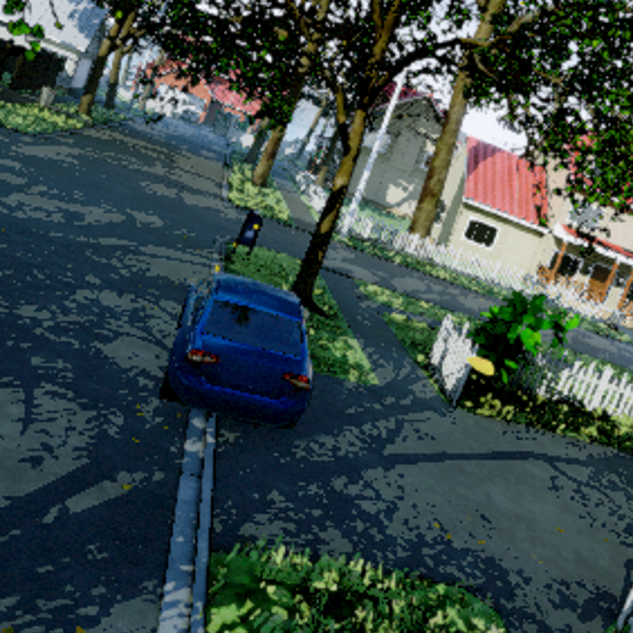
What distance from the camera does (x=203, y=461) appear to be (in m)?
8.28

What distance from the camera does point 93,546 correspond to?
20.7 ft

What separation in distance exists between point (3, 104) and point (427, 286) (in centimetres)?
1962

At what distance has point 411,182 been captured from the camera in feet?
180

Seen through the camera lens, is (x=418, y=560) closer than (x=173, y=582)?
No

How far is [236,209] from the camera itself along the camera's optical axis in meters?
27.8

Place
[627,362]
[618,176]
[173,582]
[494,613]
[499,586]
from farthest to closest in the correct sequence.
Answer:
1. [627,362]
2. [618,176]
3. [499,586]
4. [494,613]
5. [173,582]

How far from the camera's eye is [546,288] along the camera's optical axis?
120 feet

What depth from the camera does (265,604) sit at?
6217 millimetres

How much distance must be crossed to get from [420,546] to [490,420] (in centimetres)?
526

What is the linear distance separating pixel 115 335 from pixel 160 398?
6.77 ft

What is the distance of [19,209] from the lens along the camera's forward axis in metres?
16.1

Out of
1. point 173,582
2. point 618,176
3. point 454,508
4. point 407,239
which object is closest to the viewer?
point 173,582

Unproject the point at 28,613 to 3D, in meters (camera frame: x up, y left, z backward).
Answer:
(-1.99, 1.90, -5.42)

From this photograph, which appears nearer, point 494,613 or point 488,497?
point 494,613

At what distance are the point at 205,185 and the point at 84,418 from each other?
2441cm

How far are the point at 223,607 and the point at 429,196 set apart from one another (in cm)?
3017

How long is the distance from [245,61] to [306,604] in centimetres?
934

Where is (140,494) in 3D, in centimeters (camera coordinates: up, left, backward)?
(-165, 159, -725)

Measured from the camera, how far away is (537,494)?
10.00 metres

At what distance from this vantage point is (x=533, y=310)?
12.5m

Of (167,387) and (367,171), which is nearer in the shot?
(167,387)

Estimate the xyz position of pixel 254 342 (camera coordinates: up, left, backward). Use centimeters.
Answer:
(-29, 71, -921)
